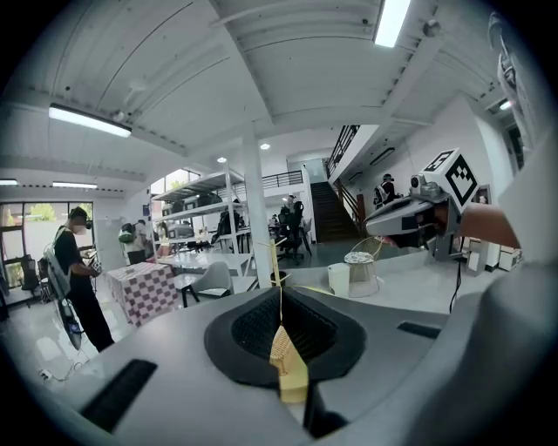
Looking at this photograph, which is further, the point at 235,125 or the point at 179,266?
the point at 179,266

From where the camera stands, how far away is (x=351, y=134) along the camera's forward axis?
3360 millimetres

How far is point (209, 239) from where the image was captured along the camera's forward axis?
1.663 m

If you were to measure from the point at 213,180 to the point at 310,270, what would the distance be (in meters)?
2.079

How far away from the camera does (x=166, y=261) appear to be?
190.7 cm

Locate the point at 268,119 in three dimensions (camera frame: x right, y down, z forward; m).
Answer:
(-0.185, -1.611, 1.757)

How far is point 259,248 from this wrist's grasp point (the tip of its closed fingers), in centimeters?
196.1

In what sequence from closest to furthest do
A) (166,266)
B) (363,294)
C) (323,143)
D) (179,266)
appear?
(166,266)
(363,294)
(179,266)
(323,143)

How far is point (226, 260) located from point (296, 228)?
51.04 inches

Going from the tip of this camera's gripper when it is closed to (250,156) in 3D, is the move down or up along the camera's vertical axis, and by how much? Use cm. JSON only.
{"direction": "up", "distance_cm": 112.3}

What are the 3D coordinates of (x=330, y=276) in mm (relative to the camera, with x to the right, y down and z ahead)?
(694, 743, 1658)

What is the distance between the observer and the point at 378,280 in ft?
5.538

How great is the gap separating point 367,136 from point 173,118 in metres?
3.576

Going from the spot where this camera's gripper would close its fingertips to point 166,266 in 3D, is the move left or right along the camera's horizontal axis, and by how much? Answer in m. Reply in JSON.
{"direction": "left", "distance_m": 1.369}

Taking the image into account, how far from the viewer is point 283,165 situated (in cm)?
748.6

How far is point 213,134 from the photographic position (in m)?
2.076

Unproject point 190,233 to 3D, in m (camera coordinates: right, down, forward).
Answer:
(-1.608, 0.194, 2.106)

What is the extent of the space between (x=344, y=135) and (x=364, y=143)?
1.939 m

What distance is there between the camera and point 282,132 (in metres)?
2.016

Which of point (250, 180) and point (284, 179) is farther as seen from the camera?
point (284, 179)

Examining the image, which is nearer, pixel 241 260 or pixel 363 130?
pixel 241 260

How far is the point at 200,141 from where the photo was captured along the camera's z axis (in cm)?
216.0

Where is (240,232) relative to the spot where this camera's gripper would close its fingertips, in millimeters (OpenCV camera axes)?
(-573, 88, 1717)

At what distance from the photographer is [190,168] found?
20.976 ft

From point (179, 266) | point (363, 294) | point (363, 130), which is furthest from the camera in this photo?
point (179, 266)

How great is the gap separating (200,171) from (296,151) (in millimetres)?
5821

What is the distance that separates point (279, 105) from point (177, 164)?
8.326ft
